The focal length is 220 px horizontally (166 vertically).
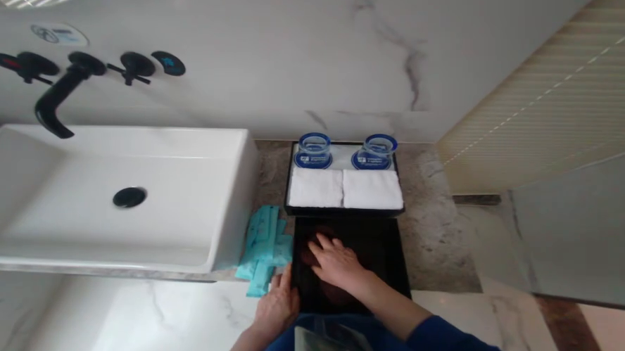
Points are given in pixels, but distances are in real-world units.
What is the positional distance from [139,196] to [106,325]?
1348 millimetres

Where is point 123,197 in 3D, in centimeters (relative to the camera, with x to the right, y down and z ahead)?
(-49.0, 7.4, 55.5)

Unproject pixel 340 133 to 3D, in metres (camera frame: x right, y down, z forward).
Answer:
(0.081, -0.162, 0.663)

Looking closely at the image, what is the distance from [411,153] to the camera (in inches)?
26.38

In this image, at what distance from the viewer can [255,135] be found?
646mm

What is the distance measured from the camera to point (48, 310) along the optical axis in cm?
115.2

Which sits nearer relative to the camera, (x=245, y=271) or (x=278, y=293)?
(x=278, y=293)

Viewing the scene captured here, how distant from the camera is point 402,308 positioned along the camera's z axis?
0.308 metres

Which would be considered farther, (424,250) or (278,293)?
(424,250)

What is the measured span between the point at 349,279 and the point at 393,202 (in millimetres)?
211

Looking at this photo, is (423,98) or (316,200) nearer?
(316,200)

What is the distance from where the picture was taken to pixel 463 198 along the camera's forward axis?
1487 millimetres

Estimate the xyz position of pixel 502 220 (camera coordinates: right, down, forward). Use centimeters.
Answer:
(121.5, 38.7, 148.0)

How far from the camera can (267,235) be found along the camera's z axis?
50.0cm

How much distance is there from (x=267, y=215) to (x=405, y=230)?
0.345m

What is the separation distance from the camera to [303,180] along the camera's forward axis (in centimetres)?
47.1

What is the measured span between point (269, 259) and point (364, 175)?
322 mm

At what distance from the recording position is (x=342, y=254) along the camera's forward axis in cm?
42.7

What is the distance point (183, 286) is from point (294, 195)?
1.098 meters

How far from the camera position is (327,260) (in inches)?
16.39

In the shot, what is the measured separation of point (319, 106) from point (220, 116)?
0.832 ft

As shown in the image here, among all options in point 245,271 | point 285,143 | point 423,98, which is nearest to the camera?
point 245,271

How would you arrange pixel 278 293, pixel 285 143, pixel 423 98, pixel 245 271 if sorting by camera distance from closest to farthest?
pixel 278 293
pixel 245 271
pixel 423 98
pixel 285 143
